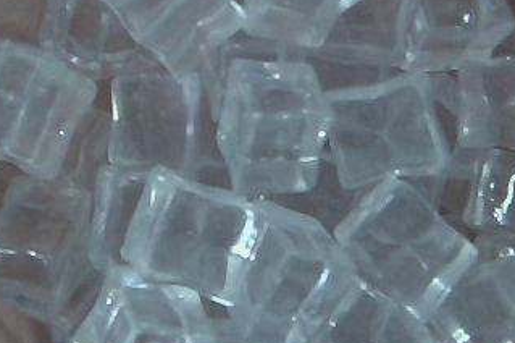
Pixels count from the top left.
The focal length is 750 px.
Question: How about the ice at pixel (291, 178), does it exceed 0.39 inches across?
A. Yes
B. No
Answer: A

